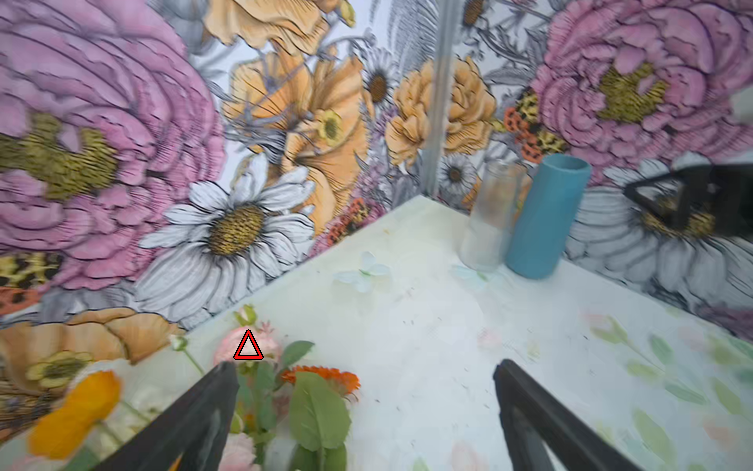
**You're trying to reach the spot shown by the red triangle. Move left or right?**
left

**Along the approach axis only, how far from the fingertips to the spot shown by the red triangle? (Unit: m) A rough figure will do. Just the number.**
0.19

